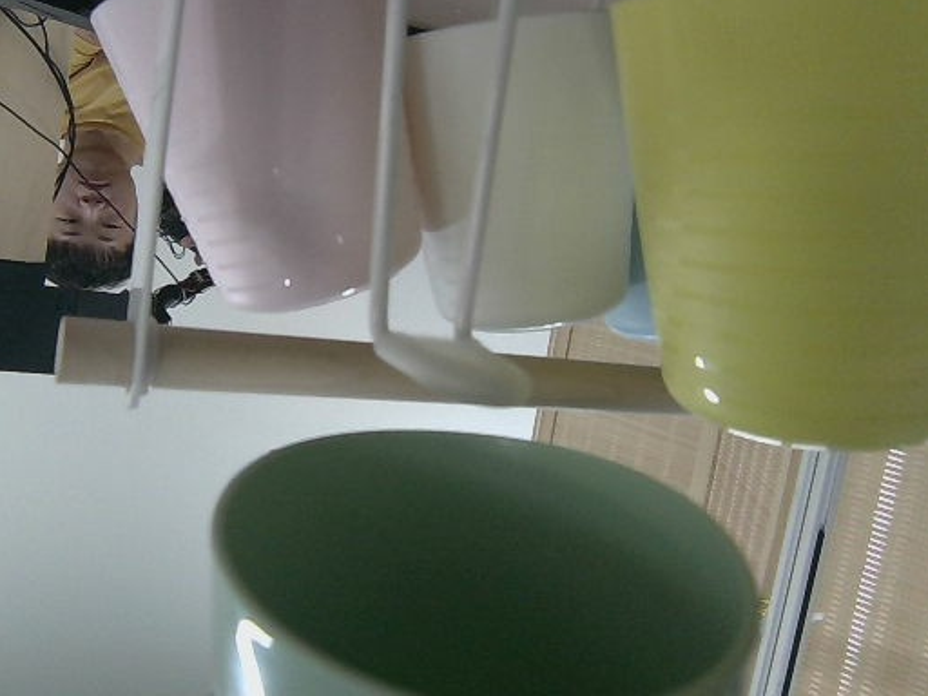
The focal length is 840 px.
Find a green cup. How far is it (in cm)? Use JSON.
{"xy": [399, 560], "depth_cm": 16.5}
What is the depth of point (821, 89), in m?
0.131
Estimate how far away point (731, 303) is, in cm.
15.1
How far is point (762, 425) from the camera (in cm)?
15.3
